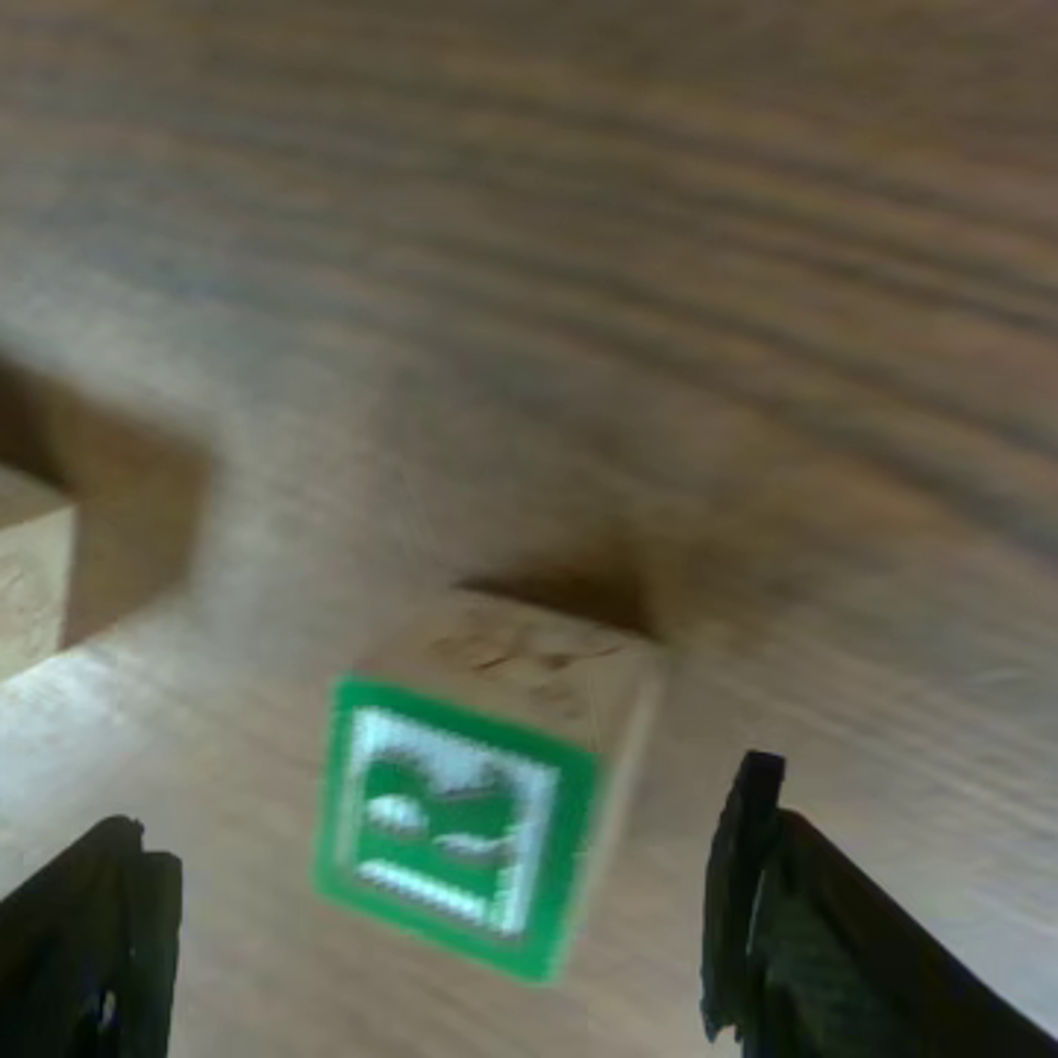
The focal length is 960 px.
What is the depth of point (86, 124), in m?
0.133
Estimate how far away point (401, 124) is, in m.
0.115
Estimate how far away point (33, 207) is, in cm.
14.0
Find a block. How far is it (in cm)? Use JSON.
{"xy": [495, 709], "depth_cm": 9.8}
